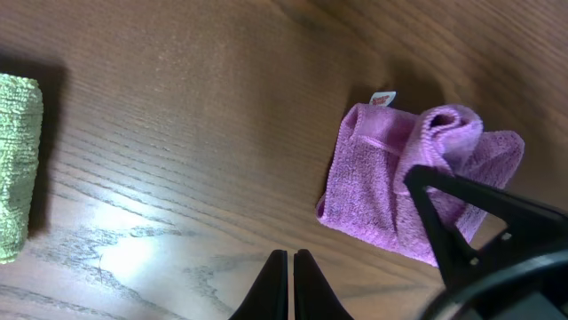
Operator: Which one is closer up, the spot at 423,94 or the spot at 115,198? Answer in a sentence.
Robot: The spot at 423,94 and the spot at 115,198 differ in depth, and the closer of them is the spot at 115,198.
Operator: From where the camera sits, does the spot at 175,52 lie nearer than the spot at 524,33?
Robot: Yes
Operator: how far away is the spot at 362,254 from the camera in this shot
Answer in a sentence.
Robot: The camera is separated from the spot at 362,254 by 26.2 cm.
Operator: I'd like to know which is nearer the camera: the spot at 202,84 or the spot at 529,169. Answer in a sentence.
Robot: For the spot at 202,84 versus the spot at 529,169, closer to the camera is the spot at 202,84.
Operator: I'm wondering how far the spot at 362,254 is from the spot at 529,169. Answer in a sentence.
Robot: A string stretched from the spot at 529,169 to the spot at 362,254 would measure 20.4 cm.
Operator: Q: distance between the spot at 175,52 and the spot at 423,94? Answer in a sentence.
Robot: The distance of the spot at 175,52 from the spot at 423,94 is about 21.3 cm.
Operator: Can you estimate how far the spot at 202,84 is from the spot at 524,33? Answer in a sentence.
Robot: As the crow flies, the spot at 524,33 to the spot at 202,84 is 31.2 cm.
